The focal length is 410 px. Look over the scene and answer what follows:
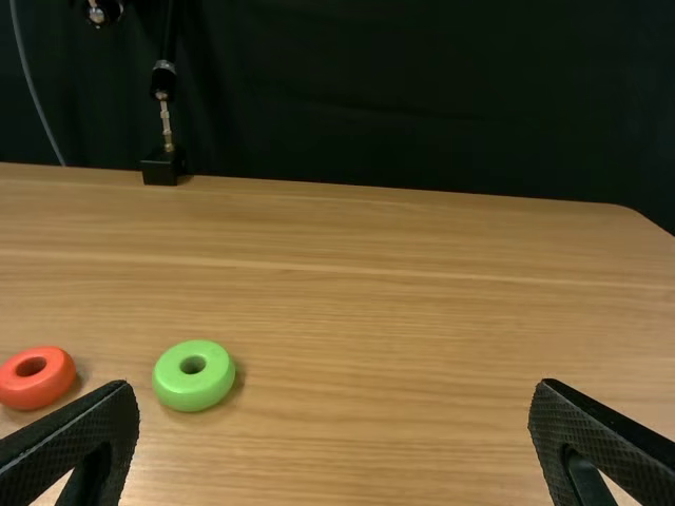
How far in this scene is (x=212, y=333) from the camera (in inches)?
12.96

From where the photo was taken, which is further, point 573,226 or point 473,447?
point 573,226

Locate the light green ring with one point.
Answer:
[195,375]

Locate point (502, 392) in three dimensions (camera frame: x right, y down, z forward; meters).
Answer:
(0.126, 0.101, 0.298)

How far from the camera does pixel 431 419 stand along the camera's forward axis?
275mm

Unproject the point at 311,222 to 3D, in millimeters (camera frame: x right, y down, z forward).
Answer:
(-23, -39, 503)

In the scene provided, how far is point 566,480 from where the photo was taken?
80 mm

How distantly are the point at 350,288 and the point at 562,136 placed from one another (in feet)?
1.655

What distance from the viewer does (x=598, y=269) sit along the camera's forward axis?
46.1 cm

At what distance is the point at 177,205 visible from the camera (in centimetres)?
52.1

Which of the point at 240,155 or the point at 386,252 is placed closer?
the point at 386,252

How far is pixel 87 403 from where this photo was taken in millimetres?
79

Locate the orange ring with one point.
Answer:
(37,377)

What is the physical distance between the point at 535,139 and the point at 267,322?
56.4 centimetres

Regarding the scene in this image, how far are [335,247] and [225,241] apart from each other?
12.2cm

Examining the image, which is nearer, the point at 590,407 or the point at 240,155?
the point at 590,407

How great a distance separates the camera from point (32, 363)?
0.269 meters

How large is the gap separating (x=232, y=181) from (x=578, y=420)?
569 millimetres

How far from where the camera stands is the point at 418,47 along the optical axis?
60.9 cm
